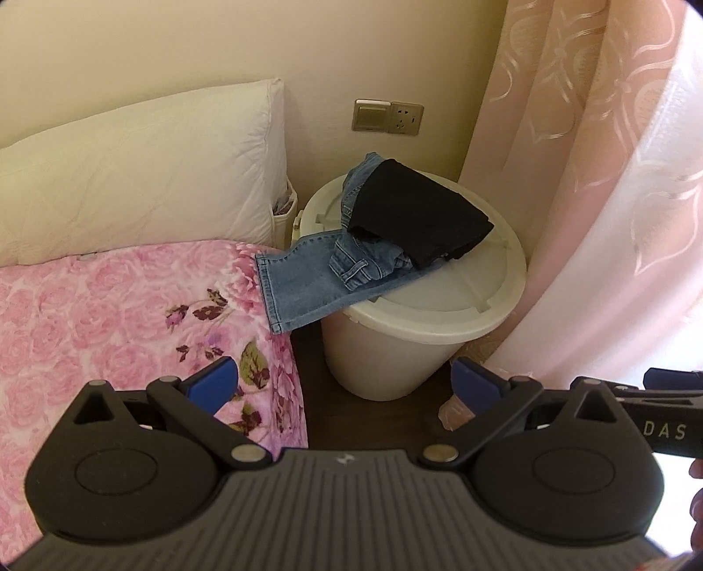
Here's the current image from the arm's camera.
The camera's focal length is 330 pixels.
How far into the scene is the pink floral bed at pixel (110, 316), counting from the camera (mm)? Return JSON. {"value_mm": 519}
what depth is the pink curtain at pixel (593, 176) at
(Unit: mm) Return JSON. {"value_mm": 406}
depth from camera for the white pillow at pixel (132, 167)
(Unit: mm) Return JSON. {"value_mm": 516}
